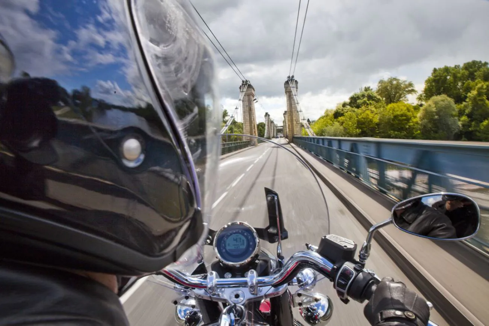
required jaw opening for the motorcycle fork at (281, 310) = 4.7 cm.
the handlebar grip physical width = 4.0 cm.
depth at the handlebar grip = 71.5 cm.
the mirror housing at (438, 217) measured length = 16.5 cm.
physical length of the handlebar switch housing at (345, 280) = 6.9 cm.
